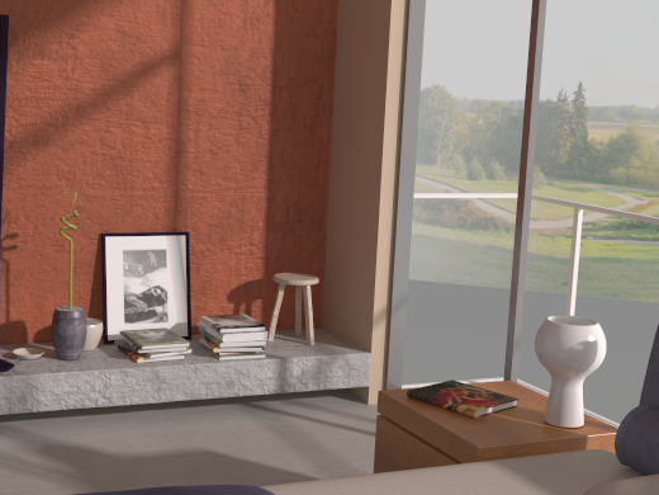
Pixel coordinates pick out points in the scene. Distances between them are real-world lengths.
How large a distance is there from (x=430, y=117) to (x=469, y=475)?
19.6 meters

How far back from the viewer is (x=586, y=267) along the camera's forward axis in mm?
22132

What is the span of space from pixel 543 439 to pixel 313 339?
244 centimetres

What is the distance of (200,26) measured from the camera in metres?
5.67

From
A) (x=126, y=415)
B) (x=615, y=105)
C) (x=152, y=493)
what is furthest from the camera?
(x=615, y=105)

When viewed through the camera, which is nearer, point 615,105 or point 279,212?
point 279,212

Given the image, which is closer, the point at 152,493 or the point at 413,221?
the point at 152,493

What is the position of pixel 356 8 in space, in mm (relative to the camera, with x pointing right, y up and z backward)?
(139, 1233, -5803)

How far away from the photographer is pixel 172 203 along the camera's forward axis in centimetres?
575

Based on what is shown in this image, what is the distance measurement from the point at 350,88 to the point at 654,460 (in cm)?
320

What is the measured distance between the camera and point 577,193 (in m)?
22.0

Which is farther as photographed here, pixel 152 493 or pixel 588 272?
pixel 588 272

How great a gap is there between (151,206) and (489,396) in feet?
8.01

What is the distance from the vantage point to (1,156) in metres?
4.95

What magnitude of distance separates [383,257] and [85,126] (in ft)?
5.31

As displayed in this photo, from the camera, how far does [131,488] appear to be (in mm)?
4433

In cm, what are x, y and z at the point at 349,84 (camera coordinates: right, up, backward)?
(10, 85, -589)

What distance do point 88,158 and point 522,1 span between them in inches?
688

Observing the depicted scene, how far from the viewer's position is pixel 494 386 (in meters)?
4.11

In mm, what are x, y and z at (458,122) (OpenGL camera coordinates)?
(2534, 2468, -22347)

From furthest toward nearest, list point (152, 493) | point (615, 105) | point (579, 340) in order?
point (615, 105)
point (579, 340)
point (152, 493)

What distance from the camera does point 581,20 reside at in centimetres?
2155

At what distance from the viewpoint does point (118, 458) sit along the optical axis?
4755mm
